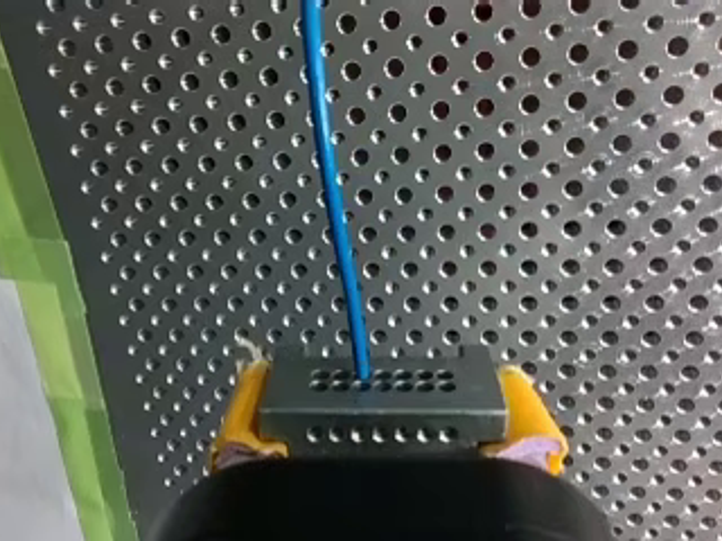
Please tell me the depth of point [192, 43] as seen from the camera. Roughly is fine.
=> 13 inches
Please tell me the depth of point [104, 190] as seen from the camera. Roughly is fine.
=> 14 inches
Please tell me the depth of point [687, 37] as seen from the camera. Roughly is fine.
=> 11 inches
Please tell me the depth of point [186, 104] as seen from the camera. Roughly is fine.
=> 13 inches
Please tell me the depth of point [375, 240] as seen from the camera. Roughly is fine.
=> 14 inches
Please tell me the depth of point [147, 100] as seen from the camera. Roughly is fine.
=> 13 inches
